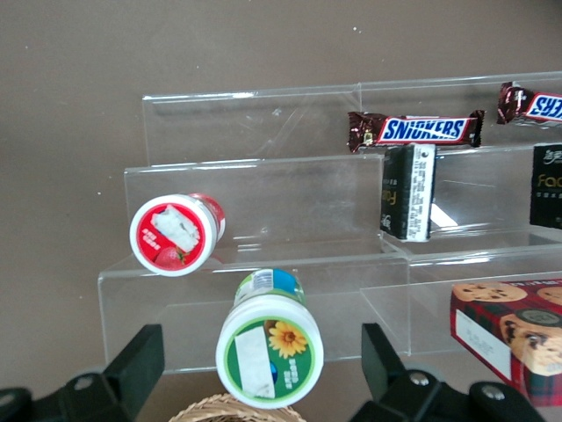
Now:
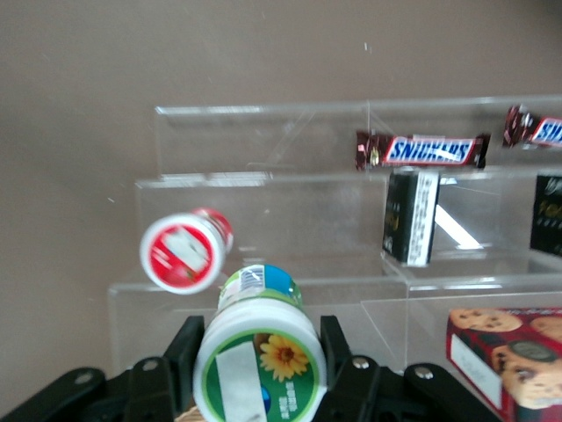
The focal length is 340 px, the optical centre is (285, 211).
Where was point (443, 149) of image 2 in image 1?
[438, 128]
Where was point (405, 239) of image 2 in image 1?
[403, 214]
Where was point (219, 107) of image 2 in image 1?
[208, 94]
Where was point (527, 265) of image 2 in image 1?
[528, 239]
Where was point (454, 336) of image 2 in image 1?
[458, 311]
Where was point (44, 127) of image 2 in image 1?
[27, 119]
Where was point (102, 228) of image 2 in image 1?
[91, 222]
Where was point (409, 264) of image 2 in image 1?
[409, 239]
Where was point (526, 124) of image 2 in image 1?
[519, 100]
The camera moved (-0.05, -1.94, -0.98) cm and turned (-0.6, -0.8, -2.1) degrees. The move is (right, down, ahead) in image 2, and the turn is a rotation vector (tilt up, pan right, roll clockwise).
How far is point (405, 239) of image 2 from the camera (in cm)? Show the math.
Match in image 1: (403, 214)
Lens distortion: small
Corrected for the turn = (403, 214) rotated by (0.6, 0.8, 2.1) degrees = (408, 215)
Disparity in y = 215 - 239 = -24 px
Pixels from centre = 215 - 211 = 4 px
Depth = (focal length * move down - pixels from centre * move ahead) / disparity = (340 * (-1.94) - 4 * (-0.98)) / (-24) = (-659.6 - (-3.92)) / (-24) = -655.68 / (-24) = 27.3 cm
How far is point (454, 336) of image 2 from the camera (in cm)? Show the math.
Match in image 1: (458, 311)
Lens distortion: small
Corrected for the turn = (458, 311) rotated by (0.6, 0.8, 2.1) degrees = (460, 314)
Disparity in y = 314 - 336 = -22 px
Pixels from centre = 314 - 211 = 103 px
Depth = (focal length * move down - pixels from centre * move ahead) / disparity = (340 * (-1.94) - 103 * (-0.98)) / (-22) = (-659.6 - (-100.94)) / (-22) = -558.66 / (-22) = 25.4 cm
